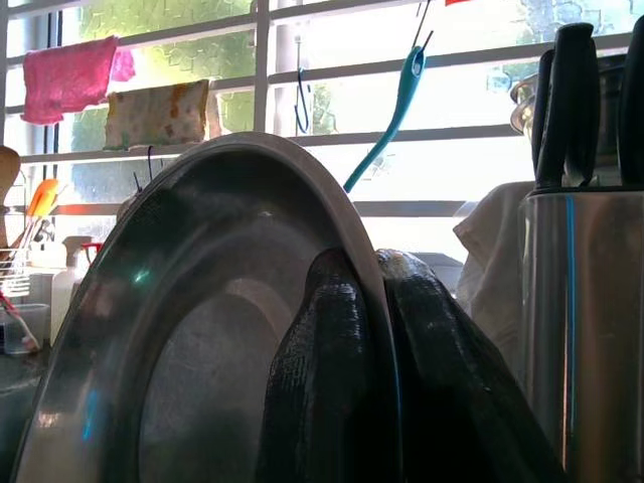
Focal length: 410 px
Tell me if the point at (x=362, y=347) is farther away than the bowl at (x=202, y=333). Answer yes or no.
No

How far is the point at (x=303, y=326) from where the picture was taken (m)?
Roughly 0.065 meters

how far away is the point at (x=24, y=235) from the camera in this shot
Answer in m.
Roughly 0.773 meters

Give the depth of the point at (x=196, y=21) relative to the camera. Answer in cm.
Roughly 75.1 centimeters

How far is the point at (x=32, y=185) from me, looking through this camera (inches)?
Roughly 32.7 inches

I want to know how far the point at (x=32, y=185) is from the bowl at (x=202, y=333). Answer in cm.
Roughly 86.5 centimeters

